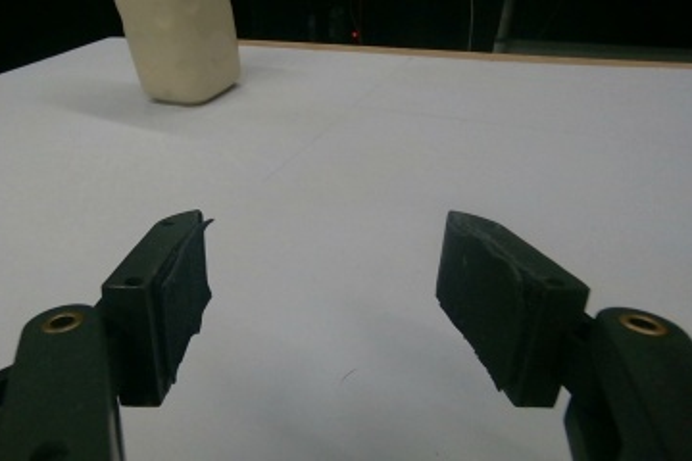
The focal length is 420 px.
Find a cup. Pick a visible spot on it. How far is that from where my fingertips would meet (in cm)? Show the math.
Where the fingertips would meet: at (322, 254), depth ≈ 11.2 cm
Cup: at (181, 50), depth ≈ 35.1 cm
Forward = object depth − fingertip depth = 35.1 − 11.2 = 23.9 cm
Right of the fingertips ≈ -10.0 cm
Down from the fingertips ≈ -15.8 cm
Total distance = √(forward² + right² + down²) = √(23.9² + (-10.0)² + (-15.8)²) = 30.3 cm
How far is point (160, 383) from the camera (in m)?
0.075
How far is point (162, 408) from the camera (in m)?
0.147
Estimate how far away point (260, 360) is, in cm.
15.9
